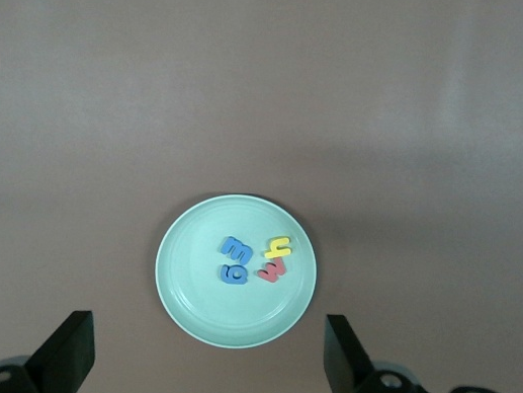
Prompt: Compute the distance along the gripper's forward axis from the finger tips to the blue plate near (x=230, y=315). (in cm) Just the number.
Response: 34.1

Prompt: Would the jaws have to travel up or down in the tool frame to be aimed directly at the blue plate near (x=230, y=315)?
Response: down

